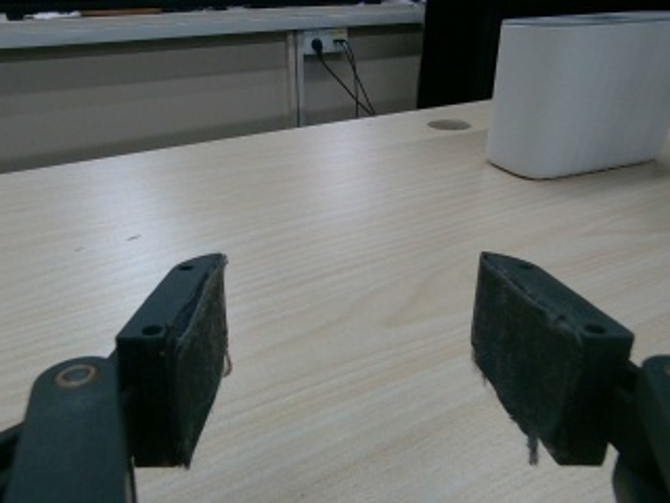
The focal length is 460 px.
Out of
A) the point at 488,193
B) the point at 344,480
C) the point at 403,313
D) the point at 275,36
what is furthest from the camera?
the point at 275,36

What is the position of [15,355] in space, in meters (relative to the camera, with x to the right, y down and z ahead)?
(-0.139, 0.045, 0.190)

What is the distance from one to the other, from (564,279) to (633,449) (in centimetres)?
19.6

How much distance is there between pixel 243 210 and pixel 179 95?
1338 millimetres

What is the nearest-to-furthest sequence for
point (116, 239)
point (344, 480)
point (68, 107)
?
1. point (344, 480)
2. point (116, 239)
3. point (68, 107)

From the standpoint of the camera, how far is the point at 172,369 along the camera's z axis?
0.07m

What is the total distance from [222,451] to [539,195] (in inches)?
11.50

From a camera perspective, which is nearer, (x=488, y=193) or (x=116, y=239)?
(x=116, y=239)

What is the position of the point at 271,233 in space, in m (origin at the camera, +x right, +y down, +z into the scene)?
(-0.041, -0.011, 0.291)

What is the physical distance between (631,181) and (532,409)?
0.36 metres

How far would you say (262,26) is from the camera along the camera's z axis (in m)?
1.47

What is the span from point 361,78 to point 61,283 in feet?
5.58

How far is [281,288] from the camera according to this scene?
0.24m

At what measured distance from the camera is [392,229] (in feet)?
0.97

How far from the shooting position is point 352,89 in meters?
1.77

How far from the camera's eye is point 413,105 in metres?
1.95

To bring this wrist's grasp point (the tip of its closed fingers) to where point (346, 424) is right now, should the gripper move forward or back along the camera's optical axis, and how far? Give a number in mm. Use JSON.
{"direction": "forward", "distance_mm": 48}

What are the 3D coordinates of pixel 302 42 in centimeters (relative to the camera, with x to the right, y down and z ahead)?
(-11.6, -73.5, 159.6)

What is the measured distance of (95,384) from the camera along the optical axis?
0.205ft

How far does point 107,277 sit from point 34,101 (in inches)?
53.92

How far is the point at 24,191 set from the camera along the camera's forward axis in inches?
13.92

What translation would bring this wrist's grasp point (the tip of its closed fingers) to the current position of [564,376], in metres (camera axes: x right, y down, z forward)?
(0.032, 0.012, -0.041)

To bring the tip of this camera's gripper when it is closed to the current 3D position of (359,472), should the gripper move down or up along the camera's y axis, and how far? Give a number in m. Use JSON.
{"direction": "down", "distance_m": 0.063}

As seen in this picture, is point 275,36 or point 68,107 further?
point 275,36

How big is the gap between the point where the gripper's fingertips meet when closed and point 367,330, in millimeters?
99

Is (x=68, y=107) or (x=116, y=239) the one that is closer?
(x=116, y=239)

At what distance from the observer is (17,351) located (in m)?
0.19
